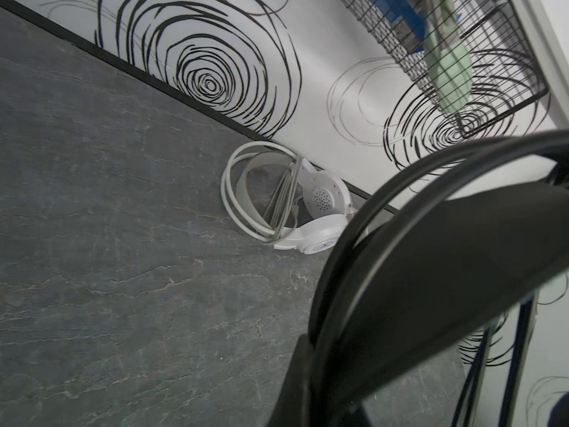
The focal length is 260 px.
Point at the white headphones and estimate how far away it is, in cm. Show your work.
Location: (326, 195)
Edges: (261, 240), (305, 158)
Size in pixels = sqrt((305 - 261)^2 + (240 - 158)^2) = 93 px
Actual size: about 16.3 cm
Distance = focal length * actual size / size in pixels = 260 * 16.3 / 93 = 45.6 cm
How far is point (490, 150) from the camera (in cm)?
7.6
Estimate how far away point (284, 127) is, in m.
0.546
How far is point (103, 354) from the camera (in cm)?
25.8
